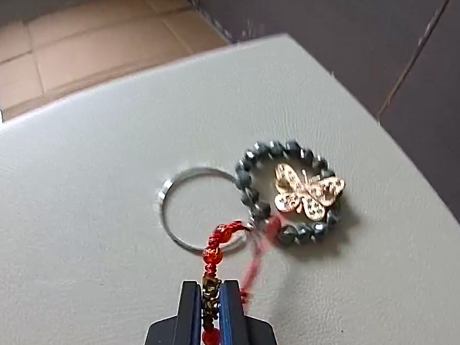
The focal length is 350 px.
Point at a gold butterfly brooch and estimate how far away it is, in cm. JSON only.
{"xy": [307, 196], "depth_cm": 19.2}
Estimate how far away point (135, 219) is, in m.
0.18
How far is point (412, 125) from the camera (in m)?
0.55
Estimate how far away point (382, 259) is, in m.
0.18
